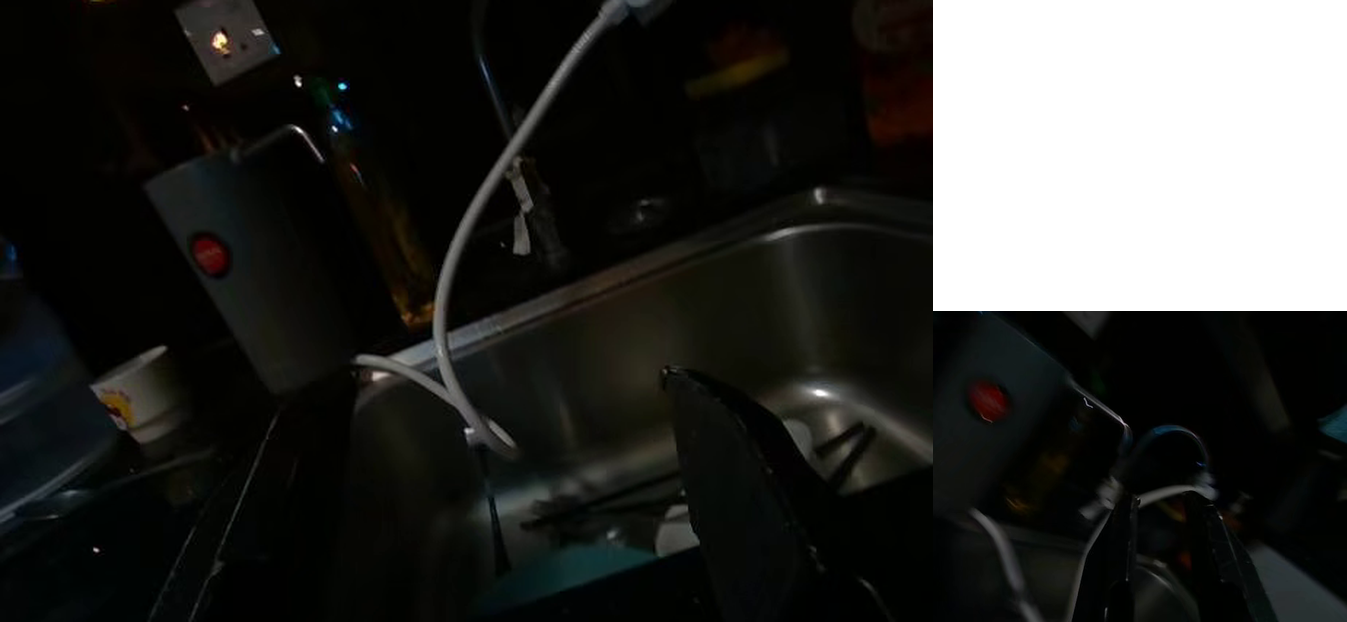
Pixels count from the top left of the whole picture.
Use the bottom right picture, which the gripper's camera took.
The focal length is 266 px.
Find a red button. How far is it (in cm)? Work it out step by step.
Pixel: (988, 402)
Edge pixels: (976, 411), (1000, 389)
Size in pixels = √((1000 − 976)² + (411 − 389)²) = 33 px
Physical size ≈ 3.5 cm
Distance = focal length × physical size / size in pixels = 266 × 3.5 / 33 = 28.2 cm
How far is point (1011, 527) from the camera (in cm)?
44.1
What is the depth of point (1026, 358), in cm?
29.5
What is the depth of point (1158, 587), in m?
0.657
